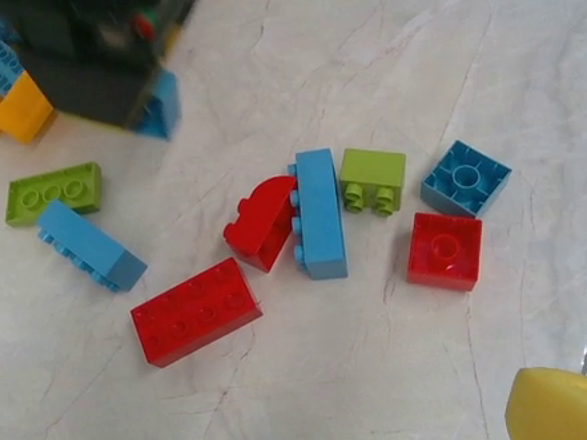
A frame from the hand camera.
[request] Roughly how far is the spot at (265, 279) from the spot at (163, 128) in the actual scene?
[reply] About 4.1 inches
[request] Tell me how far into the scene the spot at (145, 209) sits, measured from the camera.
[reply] About 12.7 inches
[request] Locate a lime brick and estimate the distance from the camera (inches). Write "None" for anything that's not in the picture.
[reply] (55, 193), 13.0 inches
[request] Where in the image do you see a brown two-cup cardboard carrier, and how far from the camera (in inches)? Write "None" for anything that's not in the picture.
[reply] None
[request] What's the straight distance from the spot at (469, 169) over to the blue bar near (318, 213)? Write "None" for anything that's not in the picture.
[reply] About 3.2 inches
